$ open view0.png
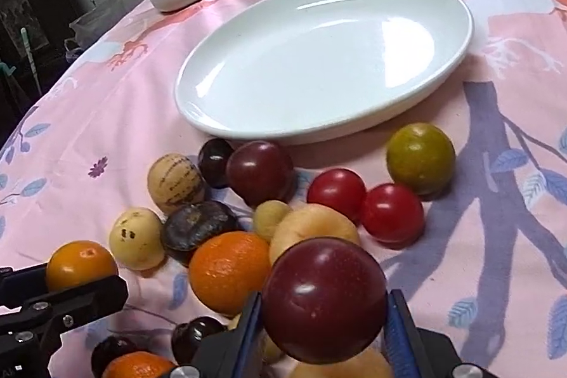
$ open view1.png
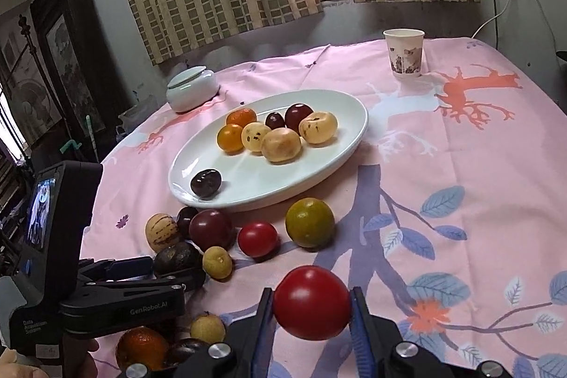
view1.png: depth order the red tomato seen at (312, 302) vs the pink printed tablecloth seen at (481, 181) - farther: pink printed tablecloth
